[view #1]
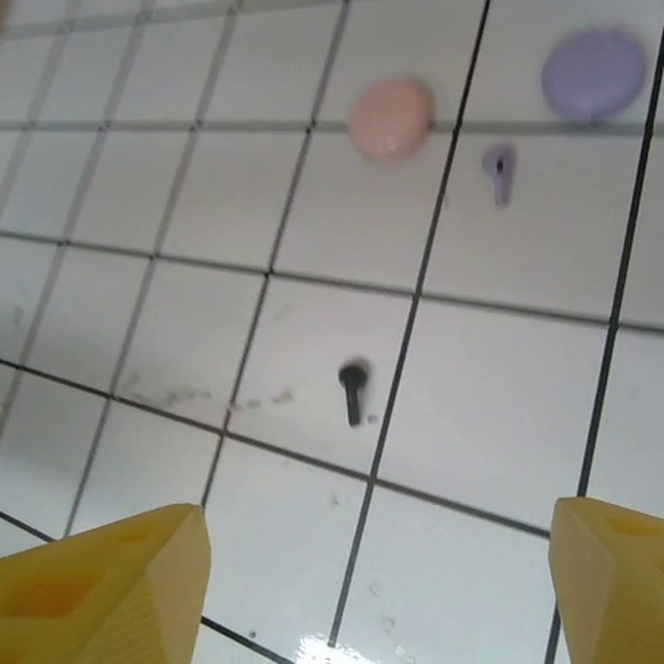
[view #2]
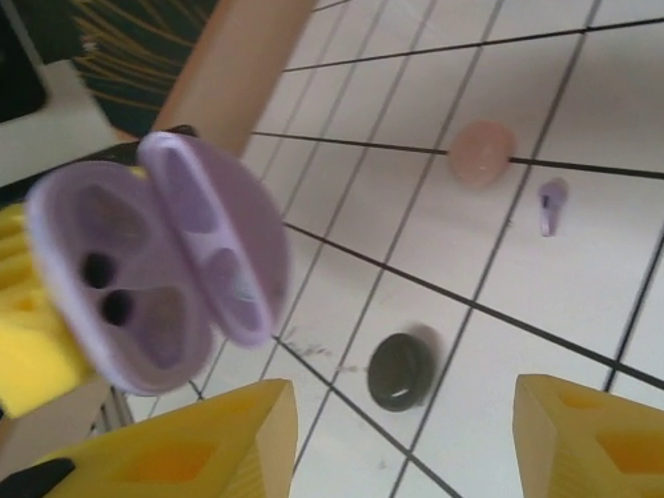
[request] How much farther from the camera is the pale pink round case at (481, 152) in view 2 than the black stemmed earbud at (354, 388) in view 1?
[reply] 50 mm
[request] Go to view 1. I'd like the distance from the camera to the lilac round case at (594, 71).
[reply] 286 mm
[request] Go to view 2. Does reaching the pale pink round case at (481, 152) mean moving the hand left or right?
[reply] right
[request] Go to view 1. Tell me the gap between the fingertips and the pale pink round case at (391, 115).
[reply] 280 mm
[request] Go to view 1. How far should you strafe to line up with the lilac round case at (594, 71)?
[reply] right by 110 mm
